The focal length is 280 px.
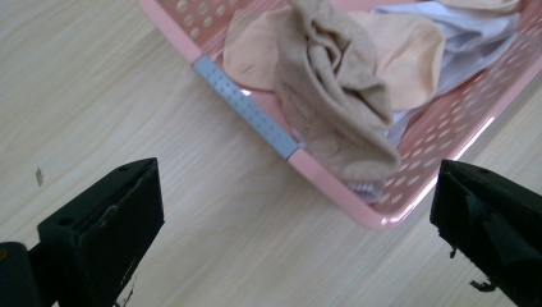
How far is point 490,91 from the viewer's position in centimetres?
17.7

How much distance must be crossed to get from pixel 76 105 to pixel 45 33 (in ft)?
0.271

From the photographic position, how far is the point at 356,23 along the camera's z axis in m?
0.212

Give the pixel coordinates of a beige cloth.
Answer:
[331, 101]

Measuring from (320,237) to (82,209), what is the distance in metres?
0.190

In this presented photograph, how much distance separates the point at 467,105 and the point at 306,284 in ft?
0.575

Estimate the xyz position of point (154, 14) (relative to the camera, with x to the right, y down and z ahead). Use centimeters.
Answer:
(-7.2, -8.6, 17.0)

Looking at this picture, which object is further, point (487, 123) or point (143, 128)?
point (143, 128)

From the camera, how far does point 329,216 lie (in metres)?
0.226

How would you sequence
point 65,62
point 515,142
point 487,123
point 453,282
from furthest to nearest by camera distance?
1. point 65,62
2. point 515,142
3. point 453,282
4. point 487,123

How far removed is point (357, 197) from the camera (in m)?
0.147

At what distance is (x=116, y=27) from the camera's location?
0.263 meters

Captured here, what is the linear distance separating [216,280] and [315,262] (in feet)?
0.260

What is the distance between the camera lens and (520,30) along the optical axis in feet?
0.758

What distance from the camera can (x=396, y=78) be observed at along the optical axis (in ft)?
0.717

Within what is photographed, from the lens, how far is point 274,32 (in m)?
0.248

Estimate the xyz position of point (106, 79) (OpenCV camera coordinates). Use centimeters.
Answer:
(-15.1, -6.8, 25.3)

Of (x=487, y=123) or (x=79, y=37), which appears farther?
(x=79, y=37)
